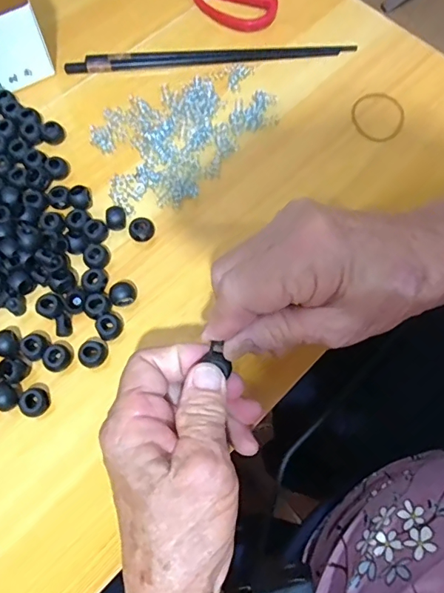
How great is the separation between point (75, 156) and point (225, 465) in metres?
0.271

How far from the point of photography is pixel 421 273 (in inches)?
8.77

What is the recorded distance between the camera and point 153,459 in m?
0.215

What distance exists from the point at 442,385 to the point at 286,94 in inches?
11.43

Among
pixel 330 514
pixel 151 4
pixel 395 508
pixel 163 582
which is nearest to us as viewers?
pixel 163 582

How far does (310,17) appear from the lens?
0.437m

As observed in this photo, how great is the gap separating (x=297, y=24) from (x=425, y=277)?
0.327 meters

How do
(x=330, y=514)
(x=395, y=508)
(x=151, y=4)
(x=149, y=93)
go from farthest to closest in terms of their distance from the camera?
(x=151, y=4) → (x=149, y=93) → (x=330, y=514) → (x=395, y=508)

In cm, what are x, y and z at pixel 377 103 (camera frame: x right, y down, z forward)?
(13.2, -16.4, 39.6)

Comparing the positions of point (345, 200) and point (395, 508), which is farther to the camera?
point (345, 200)

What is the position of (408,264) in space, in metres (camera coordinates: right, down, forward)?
(0.088, -0.015, 0.220)

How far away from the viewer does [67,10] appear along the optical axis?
1.408ft

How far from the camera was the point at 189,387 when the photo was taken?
0.805ft

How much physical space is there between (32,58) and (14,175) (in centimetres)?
10.6

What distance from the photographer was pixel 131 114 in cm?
38.2

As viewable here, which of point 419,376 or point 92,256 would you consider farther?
point 419,376

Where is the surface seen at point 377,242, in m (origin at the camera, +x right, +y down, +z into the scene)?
(0.073, -0.025, 0.217)

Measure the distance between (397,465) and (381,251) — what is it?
222mm

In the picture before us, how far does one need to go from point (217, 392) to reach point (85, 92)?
29.0 centimetres

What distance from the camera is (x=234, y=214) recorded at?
13.96 inches

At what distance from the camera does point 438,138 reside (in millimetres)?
383

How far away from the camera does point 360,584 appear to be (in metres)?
0.278

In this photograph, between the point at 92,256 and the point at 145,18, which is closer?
the point at 92,256
